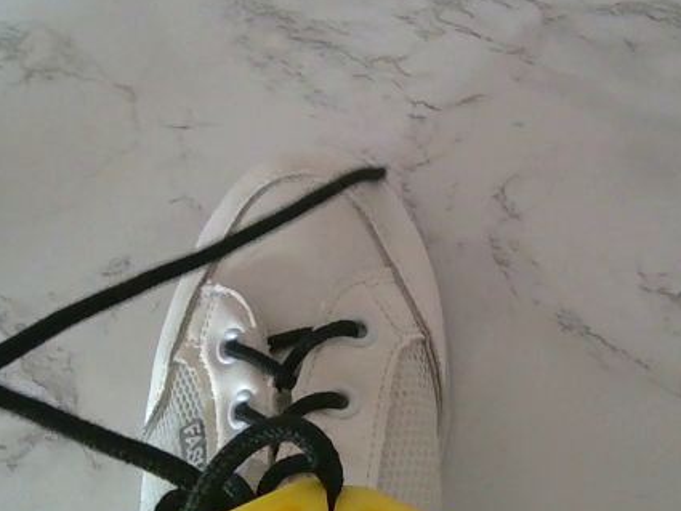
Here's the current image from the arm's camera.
**Find the depth of the point at 109,250. Tell me briefly.**
Close to 25.4 cm.

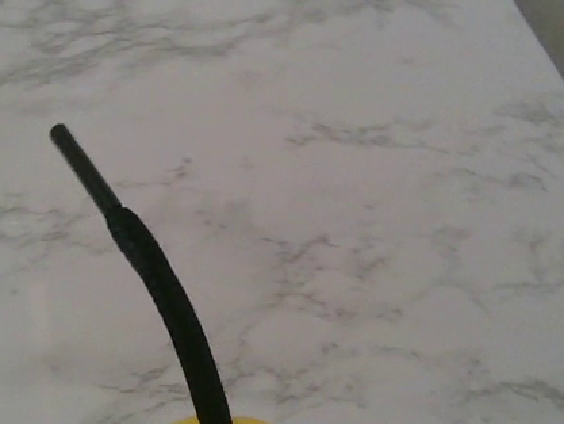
**Find the depth of the point at 273,352. Tell me briefly.**
Close to 26.9 cm.

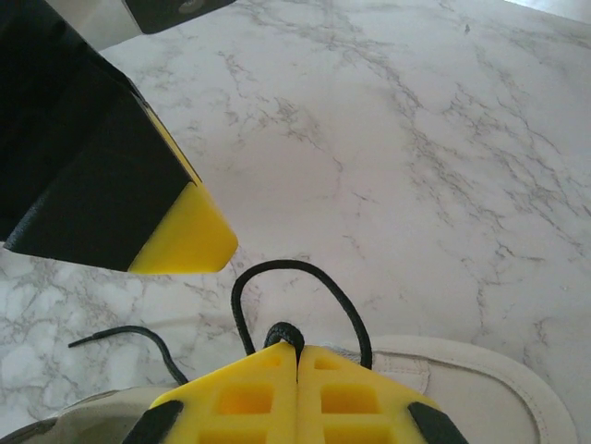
**Find the depth of the point at 524,225. Tell me briefly.**
Close to 25.4 cm.

